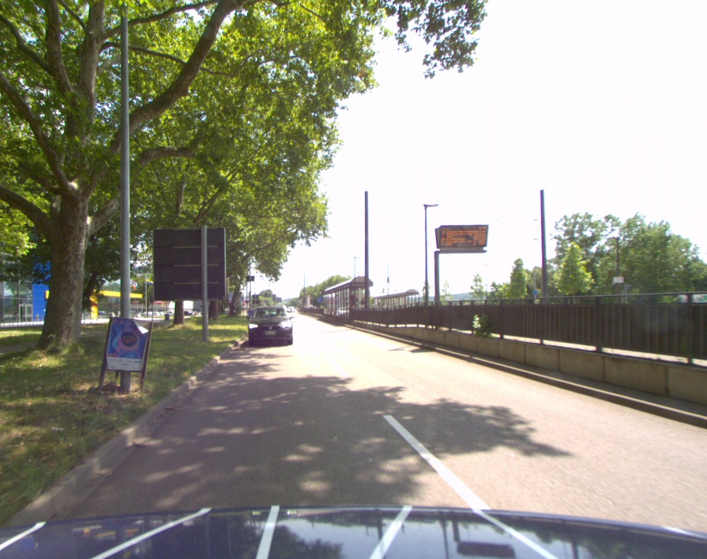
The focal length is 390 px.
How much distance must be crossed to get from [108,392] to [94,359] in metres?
3.78

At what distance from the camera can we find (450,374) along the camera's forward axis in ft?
30.8

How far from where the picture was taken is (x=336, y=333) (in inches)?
895

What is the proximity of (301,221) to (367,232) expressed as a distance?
42.7 feet

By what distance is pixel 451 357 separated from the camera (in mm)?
11533

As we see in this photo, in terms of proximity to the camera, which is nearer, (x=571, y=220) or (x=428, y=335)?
(x=428, y=335)

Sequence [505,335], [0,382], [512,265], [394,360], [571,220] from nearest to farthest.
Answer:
[0,382]
[505,335]
[394,360]
[512,265]
[571,220]

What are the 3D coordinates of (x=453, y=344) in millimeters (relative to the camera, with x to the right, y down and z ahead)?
(2787, 1958, 12368)

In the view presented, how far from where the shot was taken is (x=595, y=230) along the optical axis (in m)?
69.7

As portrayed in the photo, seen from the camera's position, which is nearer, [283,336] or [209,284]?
[283,336]

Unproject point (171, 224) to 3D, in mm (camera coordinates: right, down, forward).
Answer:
(-10797, -3290, 21609)

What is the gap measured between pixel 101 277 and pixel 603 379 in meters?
46.9

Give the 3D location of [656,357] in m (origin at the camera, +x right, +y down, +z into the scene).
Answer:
(4.15, 1.14, 6.47)

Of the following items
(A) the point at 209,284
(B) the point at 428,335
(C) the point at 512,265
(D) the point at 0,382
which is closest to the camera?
(D) the point at 0,382

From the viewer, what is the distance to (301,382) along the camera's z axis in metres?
8.45

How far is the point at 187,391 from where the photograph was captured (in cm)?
704

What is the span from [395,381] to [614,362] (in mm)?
3634

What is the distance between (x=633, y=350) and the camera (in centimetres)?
681

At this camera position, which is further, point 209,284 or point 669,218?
point 669,218

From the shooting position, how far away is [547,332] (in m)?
8.59

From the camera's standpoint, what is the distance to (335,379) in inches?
344

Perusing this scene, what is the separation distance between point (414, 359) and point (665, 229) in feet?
231

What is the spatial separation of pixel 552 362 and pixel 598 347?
3.03 ft
